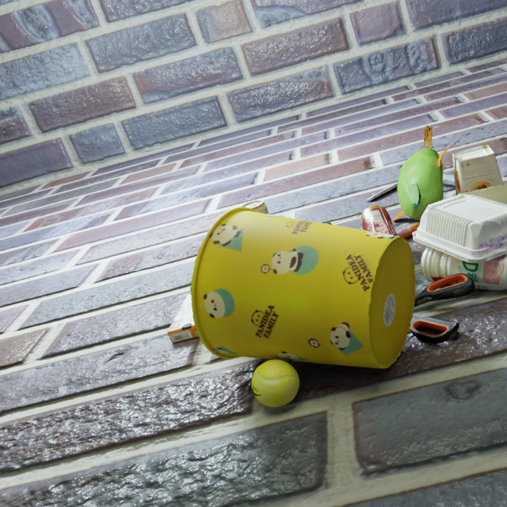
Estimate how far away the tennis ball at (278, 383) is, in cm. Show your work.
Edges: (250, 384), (299, 383)
Actual size ≈ 6.7 cm
Size in the image = √((299 − 250)² + (384 − 383)²) = 49 px
Focal length ≈ 670 px
Depth = focal length × actual size / size in the image = 670 × 6.7 / 49 = 91.6 cm
